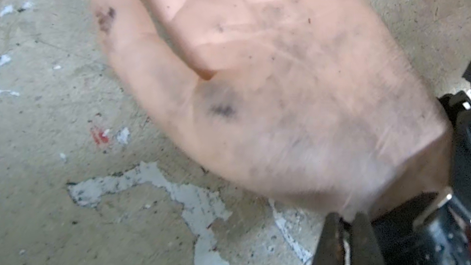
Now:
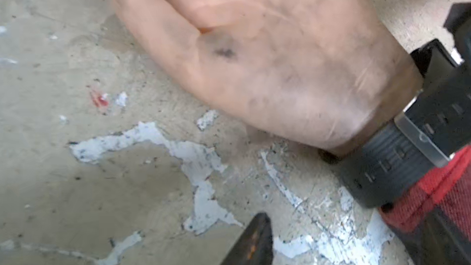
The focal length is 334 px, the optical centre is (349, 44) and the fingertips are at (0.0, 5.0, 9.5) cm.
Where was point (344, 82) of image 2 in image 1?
[363, 144]
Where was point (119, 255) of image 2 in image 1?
out of view
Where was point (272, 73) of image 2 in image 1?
[278, 136]
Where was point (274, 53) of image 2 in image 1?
[281, 110]
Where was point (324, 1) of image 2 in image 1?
[344, 40]
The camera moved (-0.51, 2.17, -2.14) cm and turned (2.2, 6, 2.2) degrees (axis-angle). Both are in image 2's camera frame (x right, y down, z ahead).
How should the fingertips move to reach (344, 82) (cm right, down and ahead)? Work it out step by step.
Same point in image 1: (363, 144)
Lens distortion: small
Corrected for the turn = (363, 144) rotated by (-2.2, -6, -2.2) degrees = (332, 158)
Parallax in y = 158 - 82 = 76 px
Pixels from centre = 158 - 44 = 114 px
Depth = (focal length * move down - pixels from centre * move ahead) / parallax = (334 * 2.17 - 114 * (-2.14)) / 76 = (724.78 - (-243.96)) / 76 = 968.74 / 76 = 12.7 cm
Right of the camera = (x - centre x) * depth / focal length = (344 - 349) * 12.7 / 334 = -0.2 cm
Down from the camera = (y - centre y) * depth / focal length = (82 - 44) * 12.7 / 334 = 1.4 cm
Offset = (right, down, depth) - fingertips = (-0.2, 1.4, 12.7) - (0.0, 5.0, 9.5) = (-0.2, -3.6, 3.2) cm
Between the fingers? no
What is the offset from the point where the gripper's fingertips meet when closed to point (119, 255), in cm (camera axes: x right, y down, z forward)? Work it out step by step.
Same point in image 1: out of view, so can't triangulate
Depth by eye: about 13.1 cm
Right of the camera: about -9.0 cm
Down from the camera: about 7.8 cm
Offset = (right, down, depth) - fingertips = (-9.0, 7.8, 13.1) - (0.0, 5.0, 9.5) = (-9.0, 2.8, 3.6) cm
Between the fingers? no
